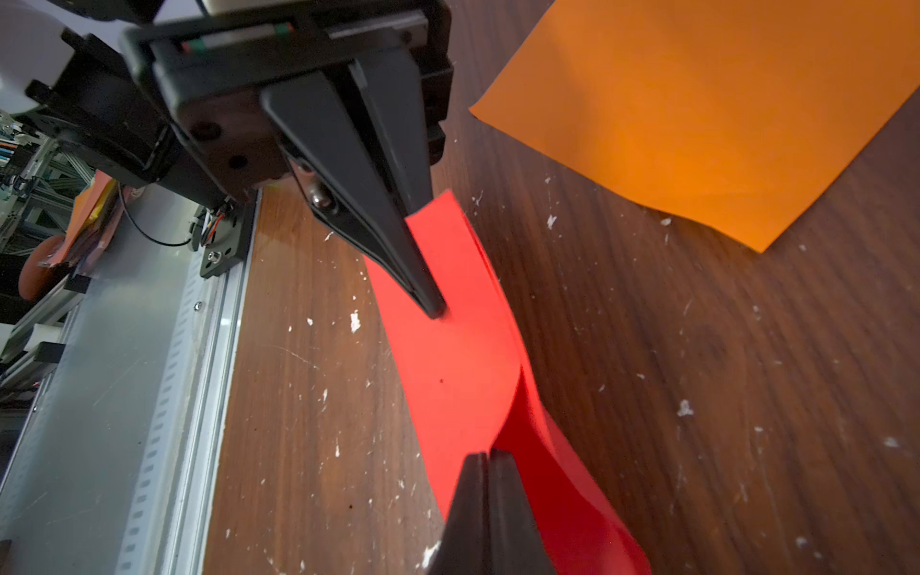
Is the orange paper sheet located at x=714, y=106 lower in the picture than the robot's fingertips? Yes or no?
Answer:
No.
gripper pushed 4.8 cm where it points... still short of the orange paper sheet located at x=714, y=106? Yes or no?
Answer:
Yes.
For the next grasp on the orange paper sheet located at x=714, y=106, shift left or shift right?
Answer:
Right.
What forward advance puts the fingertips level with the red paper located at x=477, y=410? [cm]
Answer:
1.2 cm.
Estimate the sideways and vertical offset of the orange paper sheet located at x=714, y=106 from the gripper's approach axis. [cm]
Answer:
10.9 cm right / 9.2 cm up.
